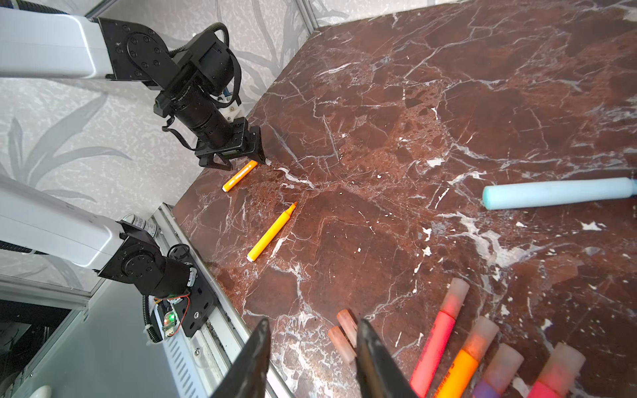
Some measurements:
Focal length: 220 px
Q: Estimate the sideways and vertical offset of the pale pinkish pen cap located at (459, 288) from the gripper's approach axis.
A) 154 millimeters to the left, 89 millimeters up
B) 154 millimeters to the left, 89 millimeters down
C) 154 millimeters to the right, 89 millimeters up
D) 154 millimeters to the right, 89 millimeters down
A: D
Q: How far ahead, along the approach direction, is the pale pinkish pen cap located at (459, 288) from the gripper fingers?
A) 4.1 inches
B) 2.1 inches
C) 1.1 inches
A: A
